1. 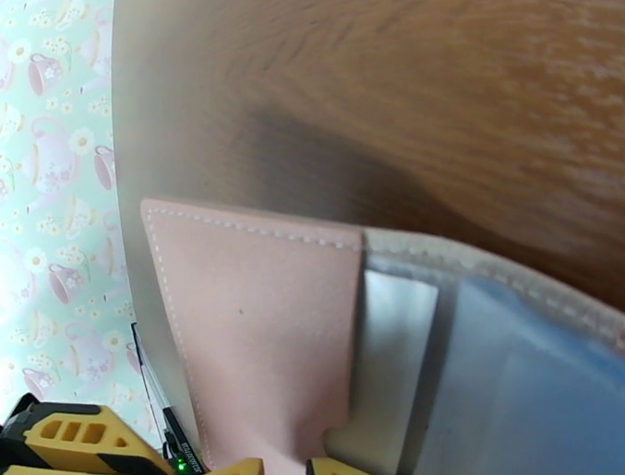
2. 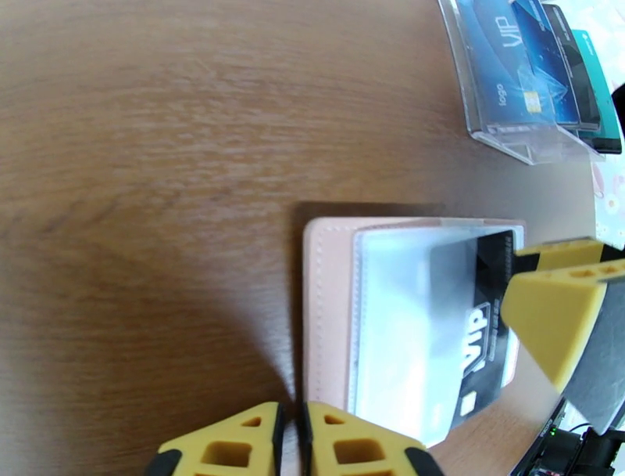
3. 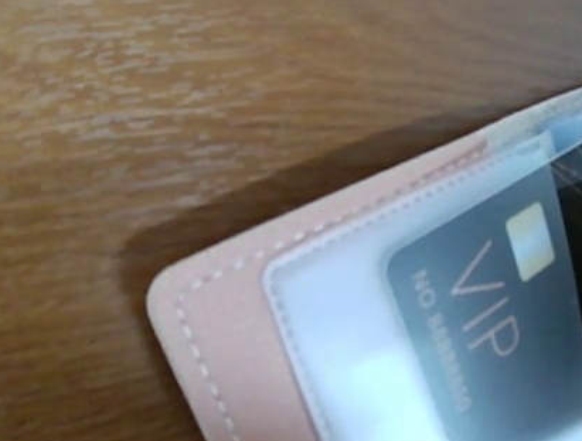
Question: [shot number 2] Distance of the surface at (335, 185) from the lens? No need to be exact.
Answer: About 97 mm

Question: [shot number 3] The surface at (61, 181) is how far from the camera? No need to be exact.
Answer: About 70 mm

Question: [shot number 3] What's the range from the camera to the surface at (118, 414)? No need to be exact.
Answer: About 74 mm

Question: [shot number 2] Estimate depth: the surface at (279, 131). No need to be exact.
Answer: About 88 mm

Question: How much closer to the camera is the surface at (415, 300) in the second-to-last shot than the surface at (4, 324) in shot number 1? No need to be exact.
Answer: 355 mm

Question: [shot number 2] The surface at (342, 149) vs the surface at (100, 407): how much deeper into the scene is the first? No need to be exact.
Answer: About 32 mm

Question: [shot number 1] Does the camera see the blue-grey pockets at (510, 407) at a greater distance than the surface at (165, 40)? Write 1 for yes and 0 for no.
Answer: 0

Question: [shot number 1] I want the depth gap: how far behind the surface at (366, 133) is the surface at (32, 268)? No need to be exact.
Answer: About 395 mm

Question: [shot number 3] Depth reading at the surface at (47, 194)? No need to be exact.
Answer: About 70 mm

